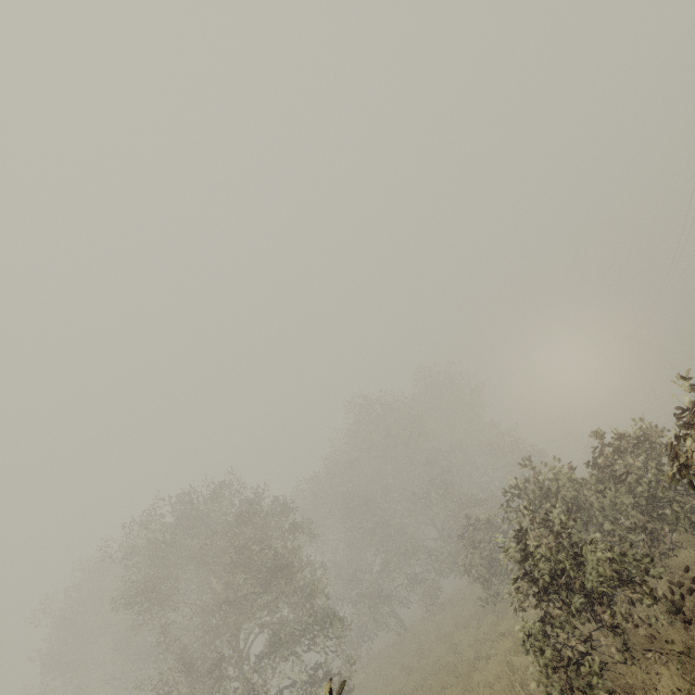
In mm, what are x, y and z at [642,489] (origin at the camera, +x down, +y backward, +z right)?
(3291, -8070, 6847)

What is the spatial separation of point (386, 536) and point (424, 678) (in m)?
12.6

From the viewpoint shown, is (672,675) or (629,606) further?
(629,606)

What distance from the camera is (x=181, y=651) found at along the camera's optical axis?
50.7 feet

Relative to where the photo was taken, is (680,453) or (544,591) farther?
(544,591)

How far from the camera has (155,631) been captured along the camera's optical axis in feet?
73.7

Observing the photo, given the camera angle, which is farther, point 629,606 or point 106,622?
point 106,622

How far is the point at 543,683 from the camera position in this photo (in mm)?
5660

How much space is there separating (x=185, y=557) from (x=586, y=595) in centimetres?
1635

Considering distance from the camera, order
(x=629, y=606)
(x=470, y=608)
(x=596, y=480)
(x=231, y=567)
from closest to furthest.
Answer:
(x=629, y=606)
(x=596, y=480)
(x=231, y=567)
(x=470, y=608)

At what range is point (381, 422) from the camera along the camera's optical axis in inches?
1220

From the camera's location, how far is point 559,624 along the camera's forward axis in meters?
5.96

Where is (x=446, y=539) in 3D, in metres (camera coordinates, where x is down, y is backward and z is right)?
(15.54, -28.17, 8.06)

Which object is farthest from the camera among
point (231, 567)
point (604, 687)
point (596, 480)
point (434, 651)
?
point (434, 651)

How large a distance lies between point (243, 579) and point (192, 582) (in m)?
4.68

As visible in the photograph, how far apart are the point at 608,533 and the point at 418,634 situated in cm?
1807

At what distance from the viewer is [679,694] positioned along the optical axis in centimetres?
450

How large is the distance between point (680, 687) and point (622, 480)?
14.5 feet

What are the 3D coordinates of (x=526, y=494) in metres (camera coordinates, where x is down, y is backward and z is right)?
(4.50, -10.62, 5.46)

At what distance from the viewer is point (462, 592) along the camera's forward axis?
24359 millimetres

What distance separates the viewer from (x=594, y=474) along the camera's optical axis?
9398 mm

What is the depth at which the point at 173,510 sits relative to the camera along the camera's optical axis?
55.9ft

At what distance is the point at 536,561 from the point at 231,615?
14451mm
